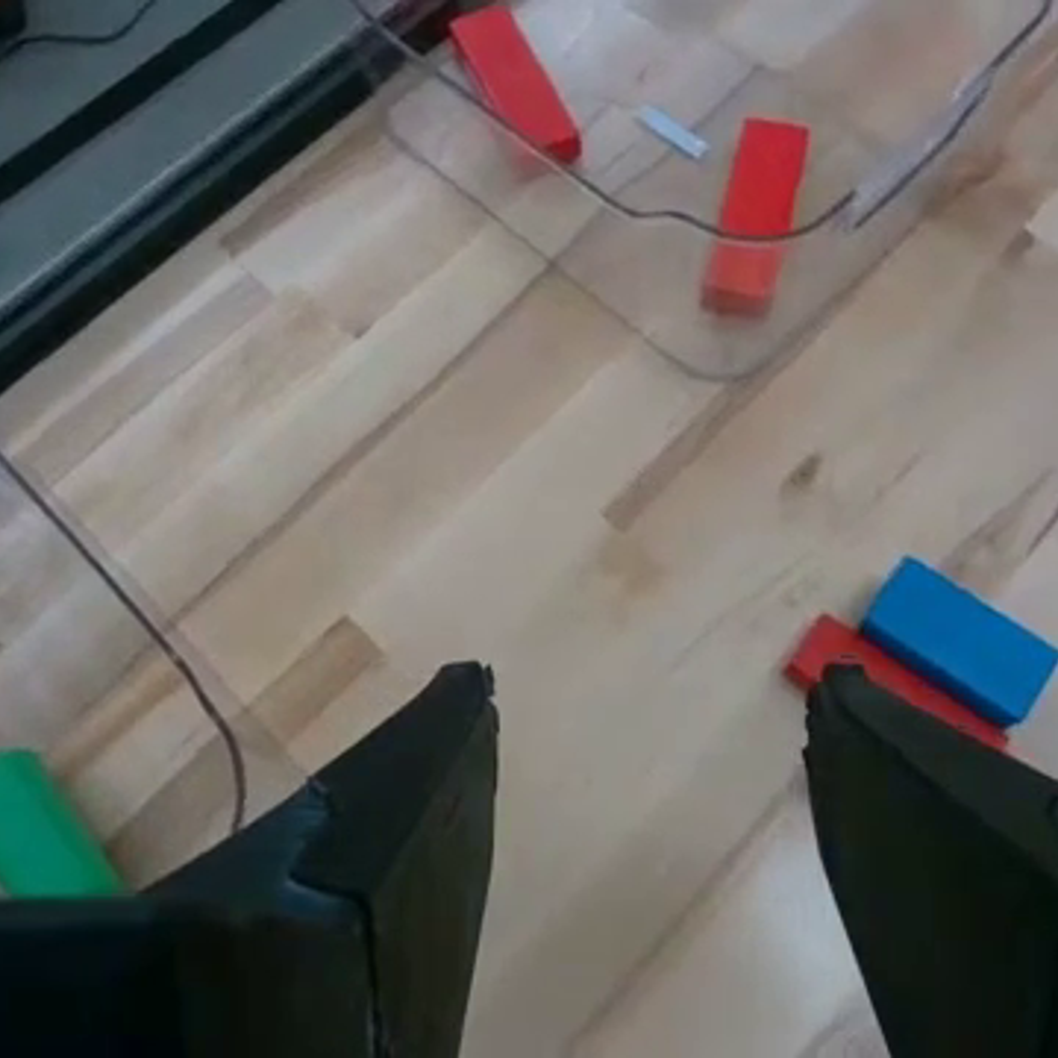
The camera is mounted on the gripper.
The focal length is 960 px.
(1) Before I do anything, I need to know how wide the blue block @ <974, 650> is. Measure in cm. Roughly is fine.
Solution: 3 cm
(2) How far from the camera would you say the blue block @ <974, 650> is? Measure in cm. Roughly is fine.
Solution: 32 cm
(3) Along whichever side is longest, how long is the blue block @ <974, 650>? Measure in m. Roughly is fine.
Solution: 0.06 m
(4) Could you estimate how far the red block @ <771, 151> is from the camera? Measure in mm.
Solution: 407 mm
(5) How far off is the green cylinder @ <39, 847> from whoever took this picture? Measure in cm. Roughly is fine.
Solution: 31 cm
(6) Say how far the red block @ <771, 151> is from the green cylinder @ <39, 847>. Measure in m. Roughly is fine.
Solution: 0.38 m
